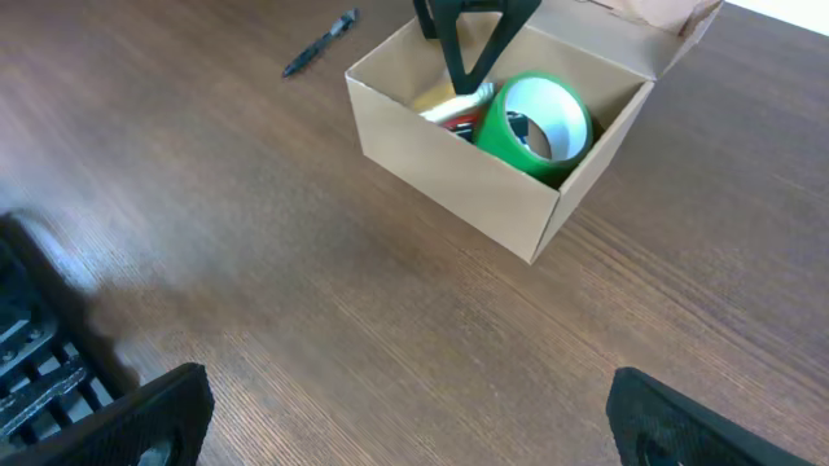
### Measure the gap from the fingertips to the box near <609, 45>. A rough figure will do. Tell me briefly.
I'd put it at 35 cm.

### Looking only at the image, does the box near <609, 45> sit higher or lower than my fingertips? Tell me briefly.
In the image, the box near <609, 45> appears higher than the fingertips.

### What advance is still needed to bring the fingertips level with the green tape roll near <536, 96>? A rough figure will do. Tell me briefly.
31 cm from the fingertips.

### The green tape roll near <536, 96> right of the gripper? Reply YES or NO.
YES

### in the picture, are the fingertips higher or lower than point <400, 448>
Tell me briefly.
In the picture, the fingertips appear higher than point <400, 448>.

